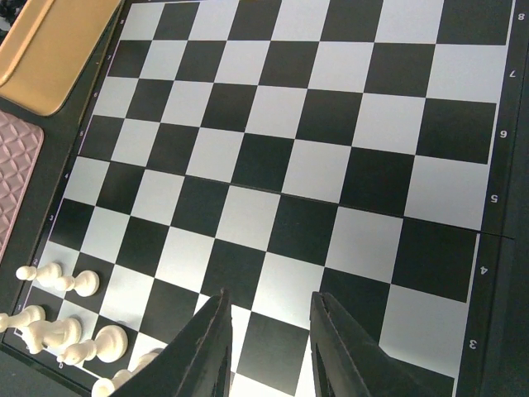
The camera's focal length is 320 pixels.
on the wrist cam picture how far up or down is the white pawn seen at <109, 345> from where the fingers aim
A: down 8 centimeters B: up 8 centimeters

A

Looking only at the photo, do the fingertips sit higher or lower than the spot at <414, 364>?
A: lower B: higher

B

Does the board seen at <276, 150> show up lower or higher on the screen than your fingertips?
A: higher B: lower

A

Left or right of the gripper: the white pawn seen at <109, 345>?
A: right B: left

B

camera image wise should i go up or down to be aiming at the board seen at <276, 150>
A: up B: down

A

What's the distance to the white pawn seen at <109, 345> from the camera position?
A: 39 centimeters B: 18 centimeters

B

